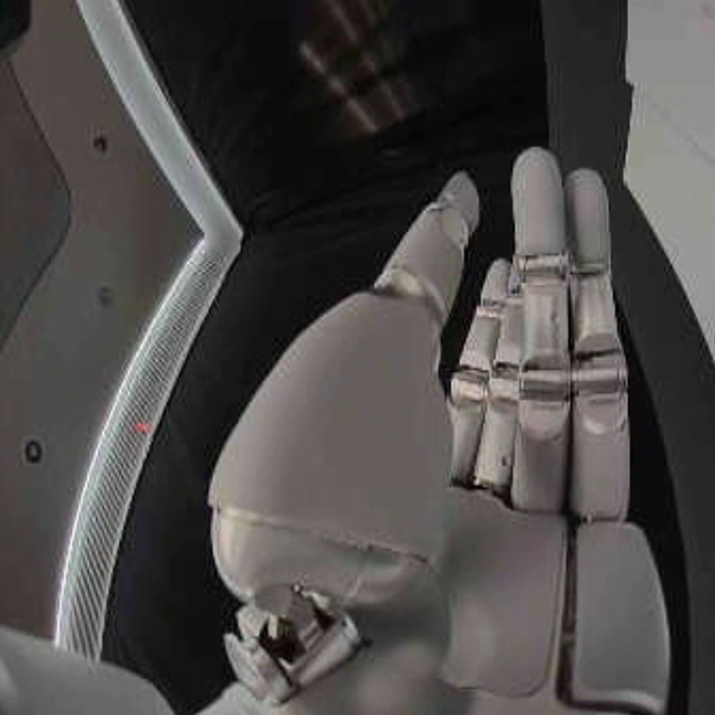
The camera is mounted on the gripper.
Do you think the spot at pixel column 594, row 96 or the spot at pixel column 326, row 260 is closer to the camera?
The spot at pixel column 594, row 96.

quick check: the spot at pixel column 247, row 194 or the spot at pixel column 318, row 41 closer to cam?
The spot at pixel column 318, row 41.

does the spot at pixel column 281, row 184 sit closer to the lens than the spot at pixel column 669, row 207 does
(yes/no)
No.

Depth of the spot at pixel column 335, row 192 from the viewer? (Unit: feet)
4.8 ft.

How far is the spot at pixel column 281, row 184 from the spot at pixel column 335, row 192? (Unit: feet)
1.1 ft.

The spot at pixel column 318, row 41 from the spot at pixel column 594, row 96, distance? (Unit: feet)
3.7 ft.

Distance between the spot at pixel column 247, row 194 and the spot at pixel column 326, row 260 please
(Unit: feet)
2.7 ft.

